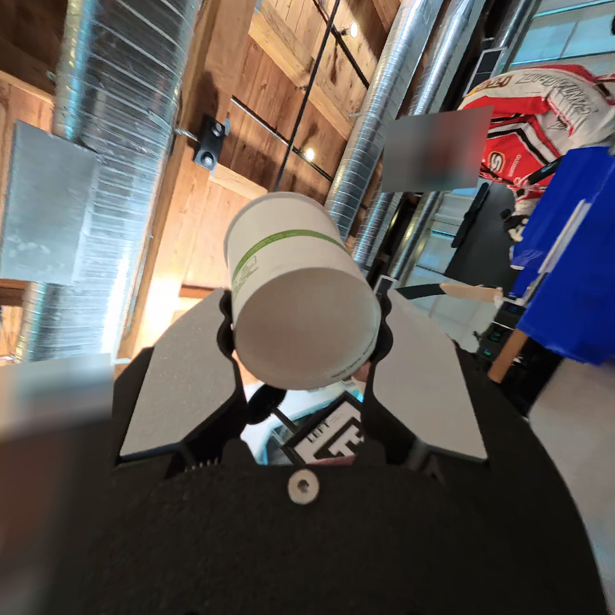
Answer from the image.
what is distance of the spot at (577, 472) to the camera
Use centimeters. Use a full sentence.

The camera is separated from the spot at (577, 472) by 26 cm.

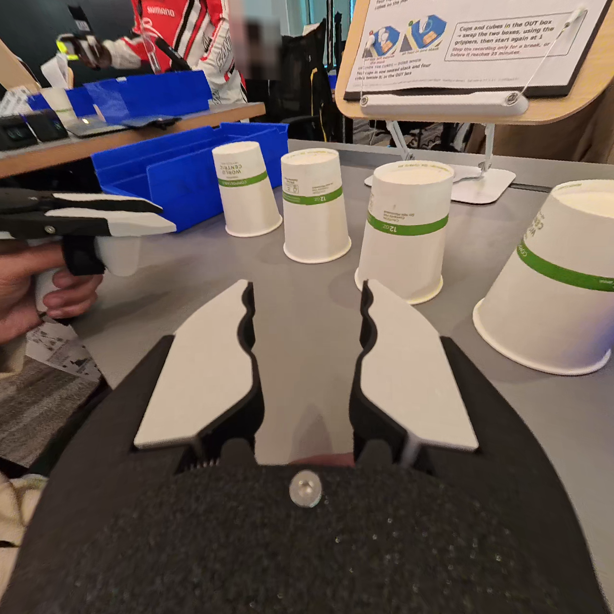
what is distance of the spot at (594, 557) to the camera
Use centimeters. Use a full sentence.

The camera is separated from the spot at (594, 557) by 12 cm.

